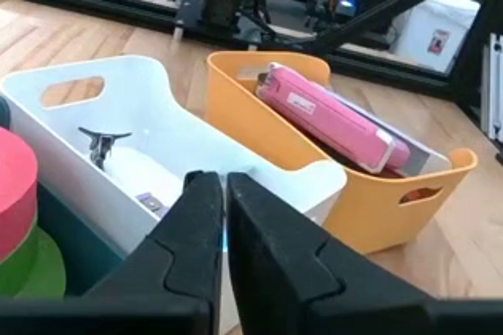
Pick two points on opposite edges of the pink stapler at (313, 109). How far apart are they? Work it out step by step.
Physical span ≈ 14.4 cm
Endpoints: (263, 75), (399, 166)
Span in the image = √((399 - 263)² + (166 - 75)²) = 164 px
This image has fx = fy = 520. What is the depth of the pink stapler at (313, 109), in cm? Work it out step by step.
Distance = focal length × physical span / span in the image = 520 × 14.4 / 164 = 45.7 cm
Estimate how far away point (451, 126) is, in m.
0.651
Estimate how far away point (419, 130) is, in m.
0.623
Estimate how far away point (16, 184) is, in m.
0.228
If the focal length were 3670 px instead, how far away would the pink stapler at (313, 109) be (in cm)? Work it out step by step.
Distance = focal length × physical span / span in the image = 3670 × 14.4 / 164 = 322.2 cm
